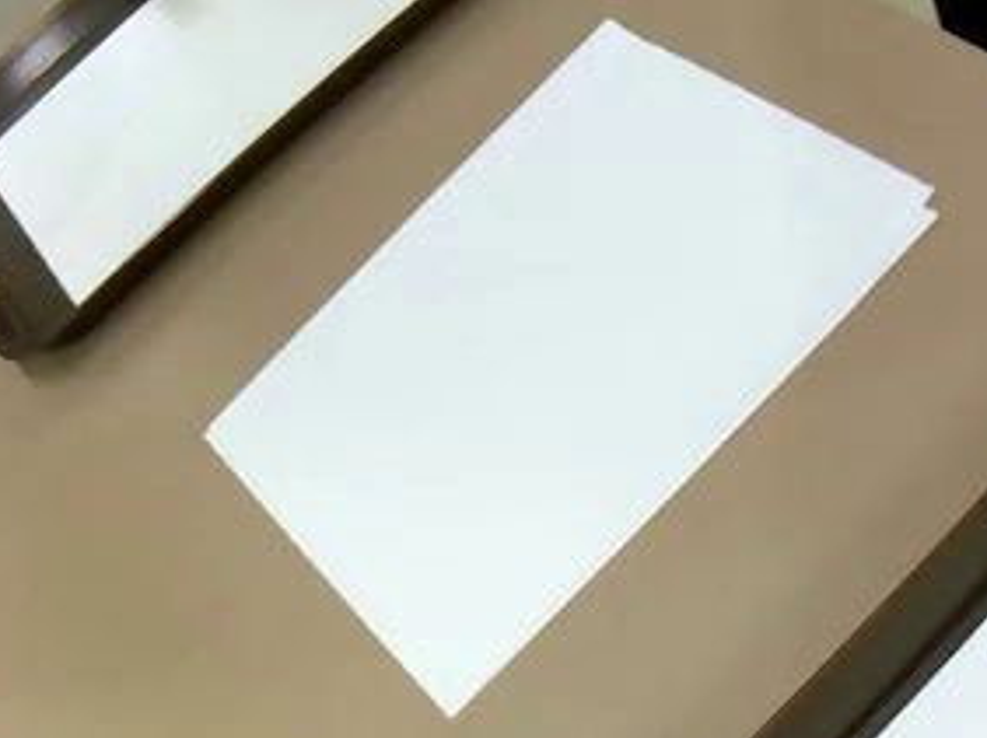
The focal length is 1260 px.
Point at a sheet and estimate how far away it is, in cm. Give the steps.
Position in the image: (649, 243)
Opposite edges: (324, 574), (786, 112)
Size in the image = √((786 − 324)² + (574 − 112)²) = 653 px
Real size ≈ 30.2 cm
Depth = focal length × real size ÷ size in the image = 1260 × 30.2 ÷ 653 = 58.3 cm
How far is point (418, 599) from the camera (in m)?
0.53
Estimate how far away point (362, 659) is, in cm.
52.4
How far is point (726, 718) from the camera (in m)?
0.46
